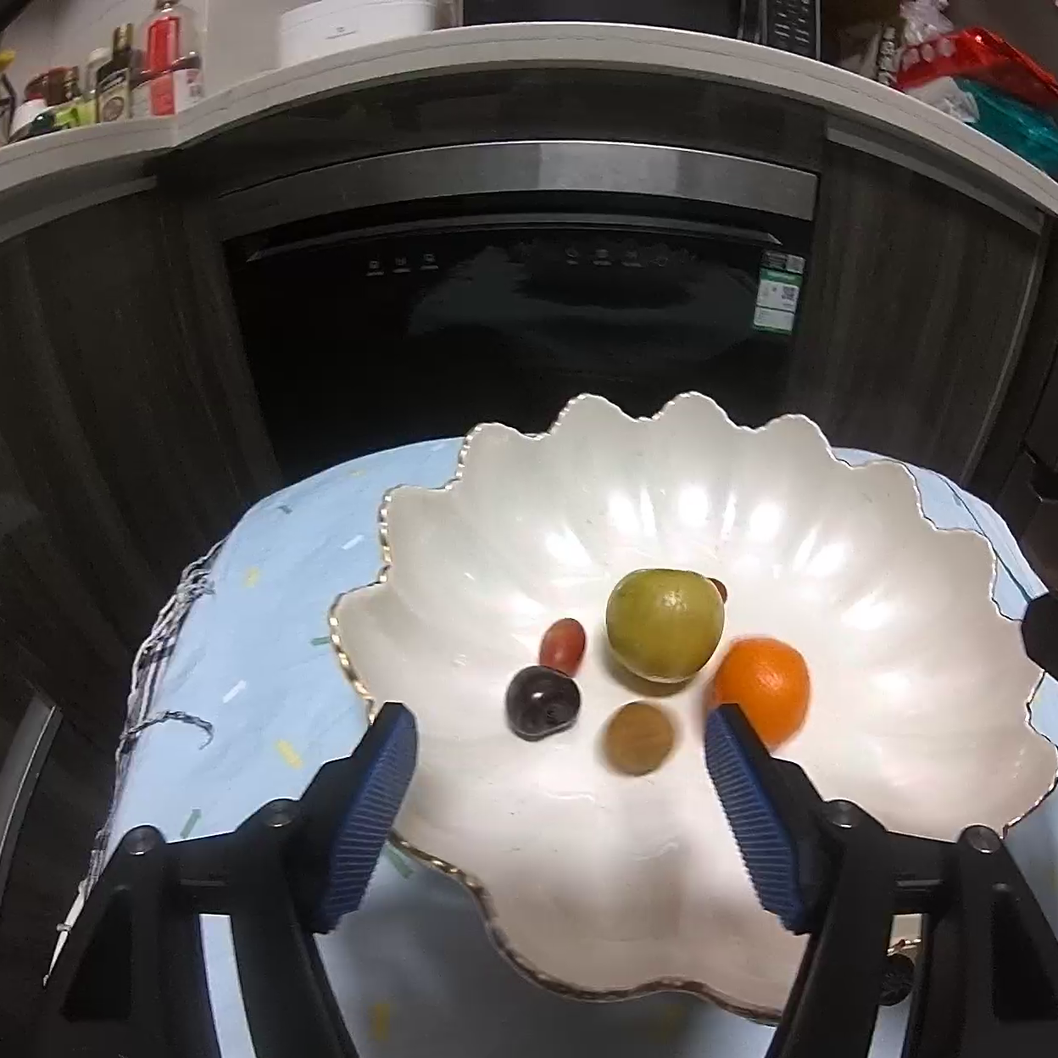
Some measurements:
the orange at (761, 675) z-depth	6.6 inches.
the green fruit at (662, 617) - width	1.7 inches.
